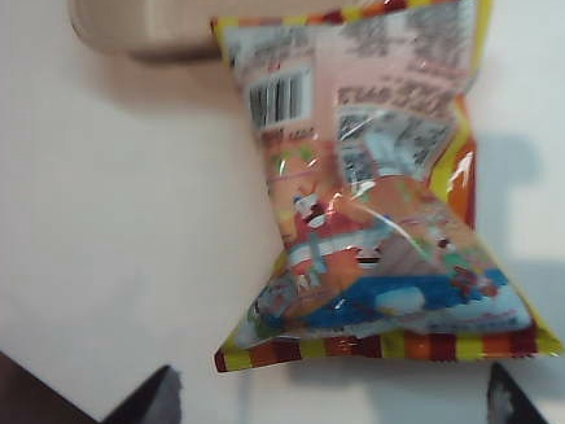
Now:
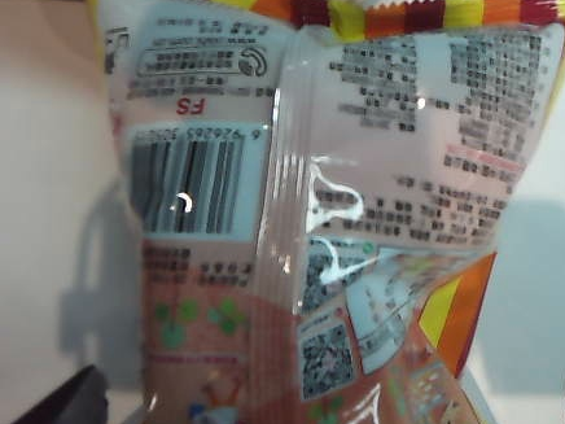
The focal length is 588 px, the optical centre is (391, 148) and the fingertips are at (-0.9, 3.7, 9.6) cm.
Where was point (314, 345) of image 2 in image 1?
[348, 157]
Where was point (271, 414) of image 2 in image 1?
[332, 192]
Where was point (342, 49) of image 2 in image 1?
[345, 26]
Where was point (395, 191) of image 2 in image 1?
[380, 83]
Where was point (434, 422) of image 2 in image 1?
[439, 226]
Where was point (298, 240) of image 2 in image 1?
[333, 111]
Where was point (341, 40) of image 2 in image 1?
[346, 24]
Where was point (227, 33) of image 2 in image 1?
[288, 33]
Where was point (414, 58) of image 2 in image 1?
[382, 24]
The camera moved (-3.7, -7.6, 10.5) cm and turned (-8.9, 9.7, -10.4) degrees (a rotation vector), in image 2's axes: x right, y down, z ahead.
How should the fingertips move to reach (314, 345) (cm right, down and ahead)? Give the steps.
In image 1: (348, 157)
Lens distortion: small
Corrected for the turn = (348, 157) rotated by (8.9, -9.7, 10.4) degrees = (253, 47)
Shift in y = 47 - 345 = -298 px
Pixels from centre = 47 - 148 = -101 px
Depth = (focal length * move down - pixels from centre * move ahead) / shift = (588 * (-7.6) - (-101) * 10.5) / (-298) = (-4468.8 - (-1060.5)) / (-298) = -3408.3 / (-298) = 11.4 cm
Right of the camera = (x - centre x) * depth / focal length = (314 - 391) * 11.4 / 588 = -1.5 cm
Down from the camera = (y - centre y) * depth / focal length = (345 - 148) * 11.4 / 588 = 3.8 cm
From the fingertips = (right, down, depth) - fingertips = (-1.5, 3.8, 11.4) - (-0.9, 3.7, 9.6) = (-0.6, 0.1, 1.8) cm
Between the fingers? maybe
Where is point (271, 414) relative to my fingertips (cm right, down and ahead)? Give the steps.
In image 1: (332, 192)
Lens distortion: small
Corrected for the turn = (332, 192) rotated by (8.9, -9.7, 10.4) degrees = (230, 80)
Shift in y = 80 - 414 = -334 px
Pixels from centre = 80 - 148 = -68 px
Depth = (focal length * move down - pixels from centre * move ahead) / shift = (588 * (-7.6) - (-68) * 10.5) / (-334) = (-4468.8 - (-714)) / (-334) = -3754.8 / (-334) = 11.2 cm
Right of the camera = (x - centre x) * depth / focal length = (271 - 391) * 11.2 / 588 = -2.3 cm
Down from the camera = (y - centre y) * depth / focal length = (414 - 148) * 11.2 / 588 = 5.1 cm
From the fingertips = (right, down, depth) - fingertips = (-2.3, 5.1, 11.2) - (-0.9, 3.7, 9.6) = (-1.4, 1.4, 1.6) cm
Between the fingers? no
